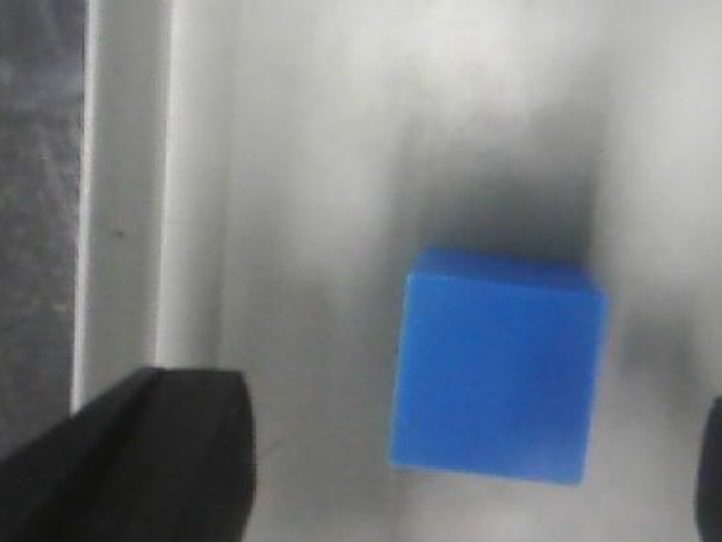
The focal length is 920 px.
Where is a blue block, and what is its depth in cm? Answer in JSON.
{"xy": [502, 369], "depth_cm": 16.6}
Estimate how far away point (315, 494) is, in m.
0.20
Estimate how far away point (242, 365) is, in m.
0.20
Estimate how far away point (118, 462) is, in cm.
9.9
